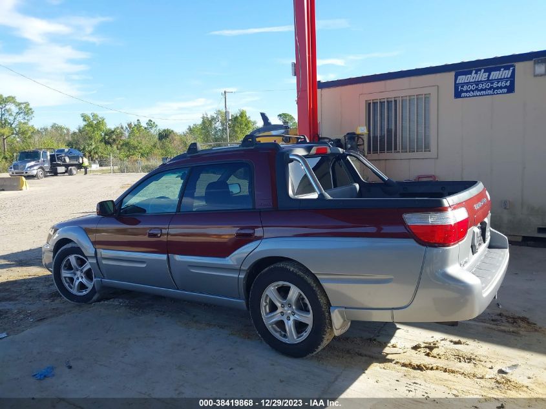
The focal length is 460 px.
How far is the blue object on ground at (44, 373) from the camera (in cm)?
360.2
